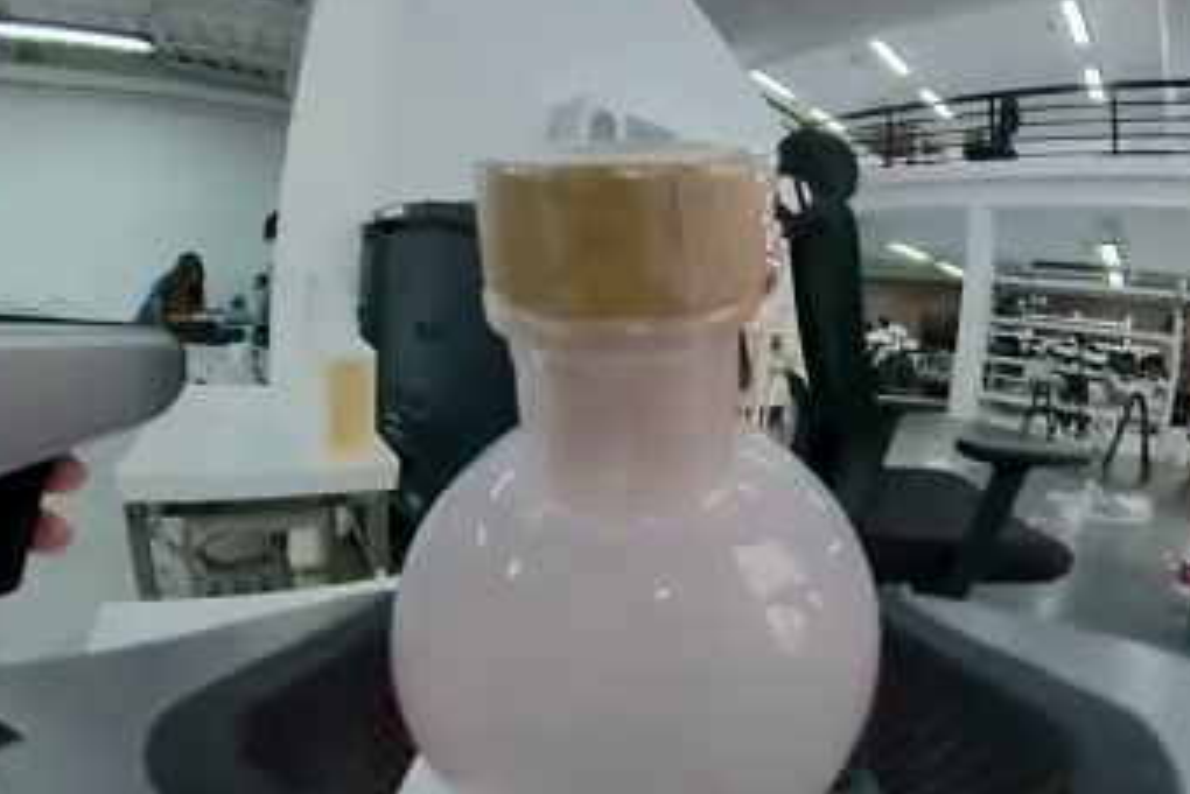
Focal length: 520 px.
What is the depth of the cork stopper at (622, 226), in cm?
5.1
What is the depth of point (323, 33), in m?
1.324
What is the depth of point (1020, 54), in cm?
537.3
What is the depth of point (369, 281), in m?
1.495
